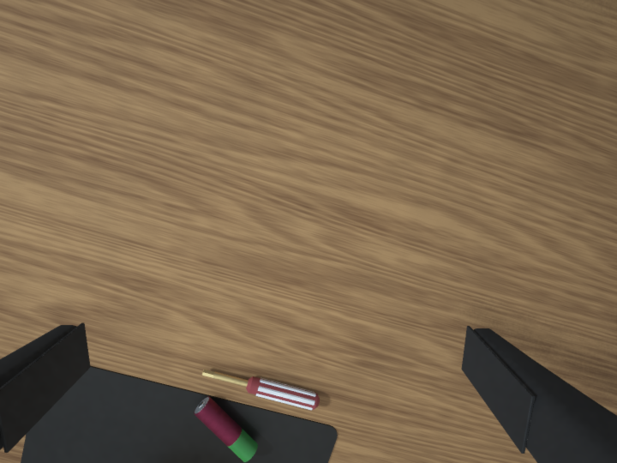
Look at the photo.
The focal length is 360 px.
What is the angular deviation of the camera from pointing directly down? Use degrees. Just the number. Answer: 11
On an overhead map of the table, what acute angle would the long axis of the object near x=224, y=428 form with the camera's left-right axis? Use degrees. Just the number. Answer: 50
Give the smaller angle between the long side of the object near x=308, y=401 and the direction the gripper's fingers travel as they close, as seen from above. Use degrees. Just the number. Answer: 17
